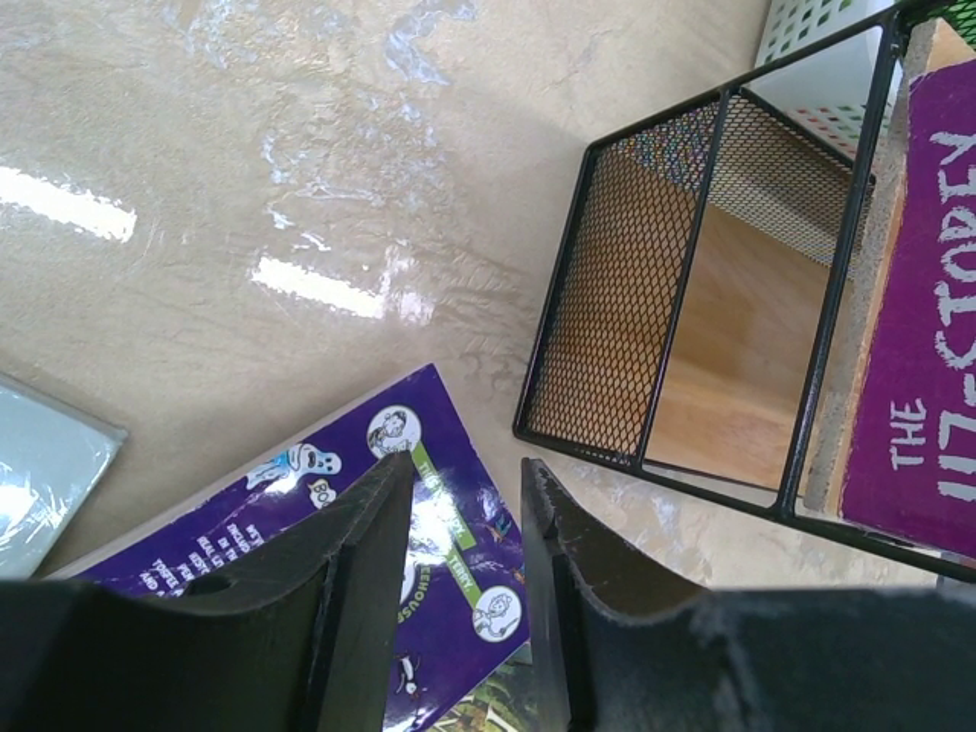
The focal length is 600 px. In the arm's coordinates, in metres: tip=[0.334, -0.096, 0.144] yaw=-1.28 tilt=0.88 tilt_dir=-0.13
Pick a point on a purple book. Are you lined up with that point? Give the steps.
Purple book: at (462, 618)
Spot straight below the gripper: (365, 420)
Error right in the image ~ 0.038 m
Error up in the image ~ -0.085 m
Image right, in the arm's axes = (cos(yaw), sin(yaw)) = (cos(-1.28), sin(-1.28)) = (0.287, -0.958)
Image up, in the arm's axes = (-sin(yaw), cos(yaw)) = (0.958, 0.287)
Move = error right * image right + error up * image up = 0.038 * (0.287, -0.958) + (-0.085) * (0.958, 0.287) = (-0.071, -0.061) m
Target = tip + move = (0.334, -0.096) + (-0.071, -0.061) = (0.263, -0.157) m
Distance to move = sqrt((-0.071)**2 + (-0.061)**2) = 0.094 m
Lined up (within 0.02 m)? 0.094 >= 0.02, so no
